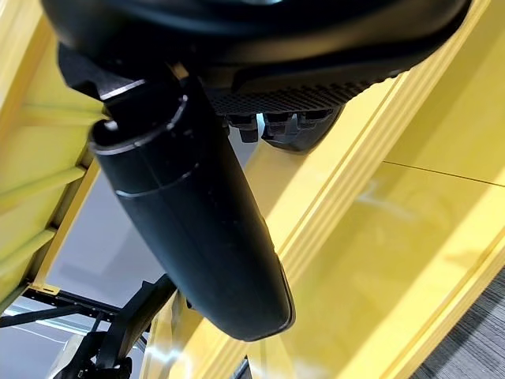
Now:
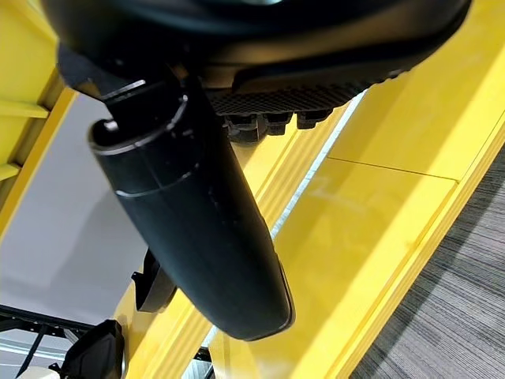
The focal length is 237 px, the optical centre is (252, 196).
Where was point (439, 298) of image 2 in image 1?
[500, 320]
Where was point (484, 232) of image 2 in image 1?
out of view
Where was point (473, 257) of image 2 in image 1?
out of view
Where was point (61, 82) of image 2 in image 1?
hidden
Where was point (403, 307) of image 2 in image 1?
[457, 325]
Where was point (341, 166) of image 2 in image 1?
[391, 169]
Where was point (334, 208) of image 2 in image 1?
[382, 216]
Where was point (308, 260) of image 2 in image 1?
[353, 268]
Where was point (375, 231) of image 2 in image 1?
[432, 244]
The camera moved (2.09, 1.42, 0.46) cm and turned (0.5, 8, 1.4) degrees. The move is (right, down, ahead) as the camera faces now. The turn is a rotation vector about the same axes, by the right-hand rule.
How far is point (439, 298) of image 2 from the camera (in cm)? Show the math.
Same point in image 1: (500, 320)
Lens distortion: too large to triangulate
Depth by eye ~ 53.8 cm
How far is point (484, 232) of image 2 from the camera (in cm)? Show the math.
Same point in image 1: out of view, so can't triangulate
Depth by eye ~ 52.5 cm
